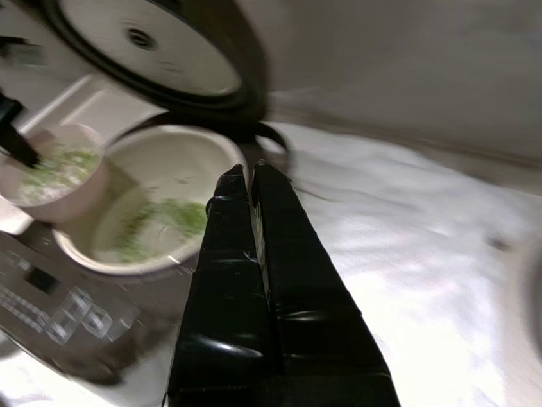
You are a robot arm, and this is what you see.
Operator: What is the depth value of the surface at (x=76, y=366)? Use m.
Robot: 0.342 m
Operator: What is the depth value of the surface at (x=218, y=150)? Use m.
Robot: 0.533 m
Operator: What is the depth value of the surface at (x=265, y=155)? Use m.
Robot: 0.509 m
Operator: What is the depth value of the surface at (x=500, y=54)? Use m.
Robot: 0.526 m
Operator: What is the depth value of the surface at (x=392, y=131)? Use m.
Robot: 0.679 m
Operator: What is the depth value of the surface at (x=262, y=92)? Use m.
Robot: 0.439 m
